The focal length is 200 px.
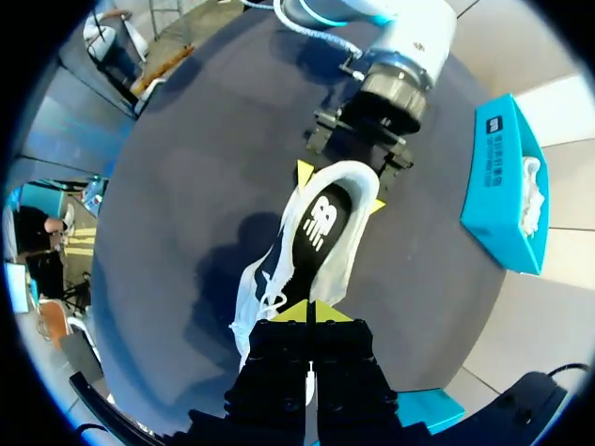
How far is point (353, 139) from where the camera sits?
0.906 ft

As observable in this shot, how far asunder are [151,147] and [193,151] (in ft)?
0.296

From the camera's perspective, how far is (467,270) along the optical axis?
0.300 meters

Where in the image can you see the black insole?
(318, 233)

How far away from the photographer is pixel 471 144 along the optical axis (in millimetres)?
302

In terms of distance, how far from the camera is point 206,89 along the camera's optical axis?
0.837ft

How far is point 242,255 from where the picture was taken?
0.264 m

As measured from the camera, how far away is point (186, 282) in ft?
0.841

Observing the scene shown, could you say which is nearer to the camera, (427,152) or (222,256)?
(222,256)

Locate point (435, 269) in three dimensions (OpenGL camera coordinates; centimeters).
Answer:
(25.1, -8.4, -29.1)

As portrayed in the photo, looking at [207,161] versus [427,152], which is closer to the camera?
[207,161]

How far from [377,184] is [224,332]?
295 millimetres

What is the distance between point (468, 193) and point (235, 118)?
1.496ft

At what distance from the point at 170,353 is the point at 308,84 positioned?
533mm

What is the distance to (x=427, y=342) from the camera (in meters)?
0.293

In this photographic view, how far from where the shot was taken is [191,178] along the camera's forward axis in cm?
25.7

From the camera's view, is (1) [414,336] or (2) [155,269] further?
(1) [414,336]

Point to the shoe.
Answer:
(272, 280)

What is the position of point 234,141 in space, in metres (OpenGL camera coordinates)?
(-0.093, 0.119, -0.262)
